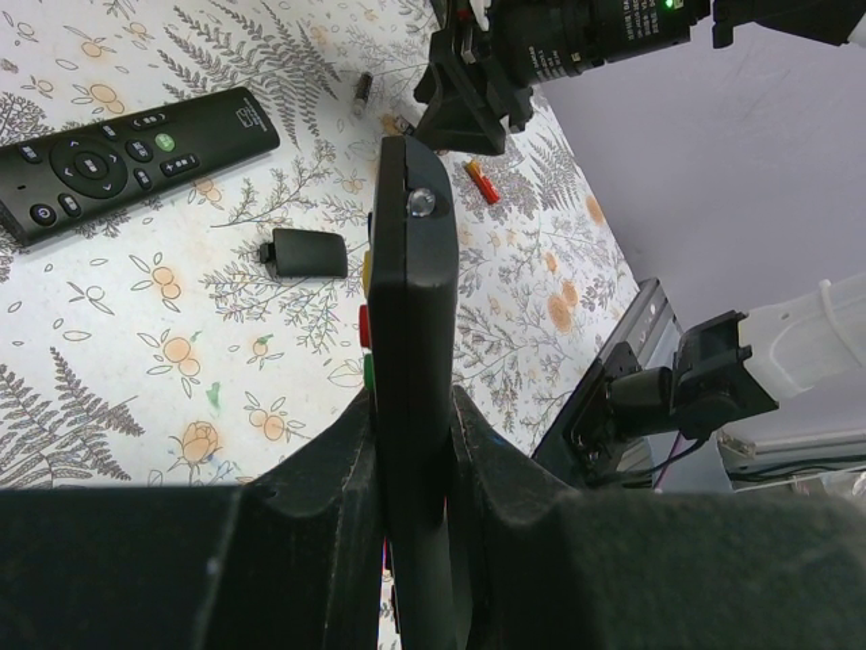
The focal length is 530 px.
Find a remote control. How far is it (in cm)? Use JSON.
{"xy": [64, 179], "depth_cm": 21.8}
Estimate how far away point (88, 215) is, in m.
0.224
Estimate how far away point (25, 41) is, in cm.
23.8
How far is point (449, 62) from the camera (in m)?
0.316
